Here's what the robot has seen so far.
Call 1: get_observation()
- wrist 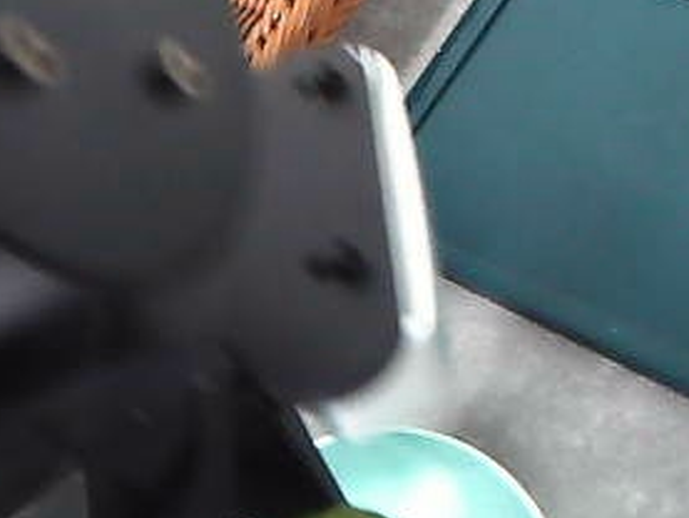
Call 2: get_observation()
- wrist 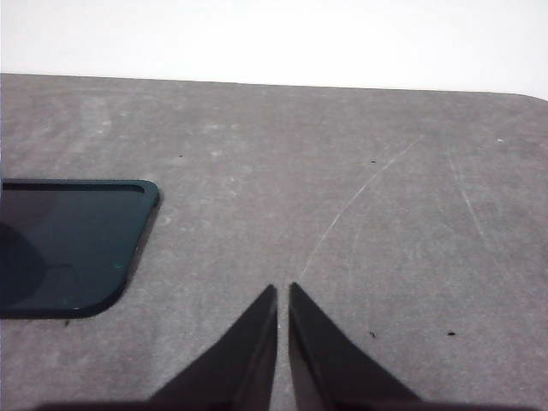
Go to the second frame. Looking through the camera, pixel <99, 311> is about 25.6 centimetres away.
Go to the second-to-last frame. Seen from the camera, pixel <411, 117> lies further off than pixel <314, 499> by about 21.7 centimetres.
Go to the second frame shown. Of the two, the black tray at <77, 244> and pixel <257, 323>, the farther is the black tray at <77, 244>.
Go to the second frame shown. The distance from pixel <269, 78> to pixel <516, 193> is 43.7 centimetres.
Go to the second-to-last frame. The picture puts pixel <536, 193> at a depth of 42.9 centimetres.
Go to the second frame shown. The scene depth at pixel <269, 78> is 68.3 centimetres.
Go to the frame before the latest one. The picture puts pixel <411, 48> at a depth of 48.6 centimetres.
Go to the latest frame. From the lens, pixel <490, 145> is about 51.7 centimetres away.
